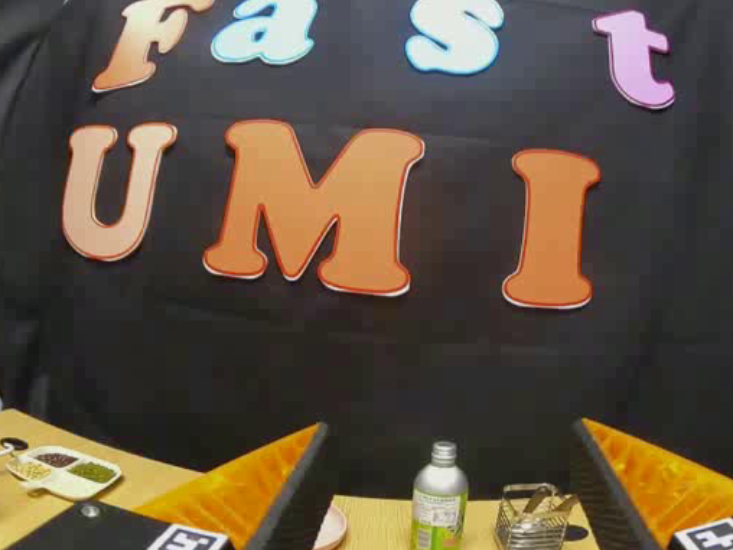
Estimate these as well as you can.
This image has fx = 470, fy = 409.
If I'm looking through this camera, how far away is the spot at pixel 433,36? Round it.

~84 centimeters

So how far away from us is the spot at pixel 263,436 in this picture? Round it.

~80 centimeters

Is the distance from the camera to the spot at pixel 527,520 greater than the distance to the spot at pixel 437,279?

no

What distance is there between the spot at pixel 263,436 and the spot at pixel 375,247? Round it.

~44 centimeters

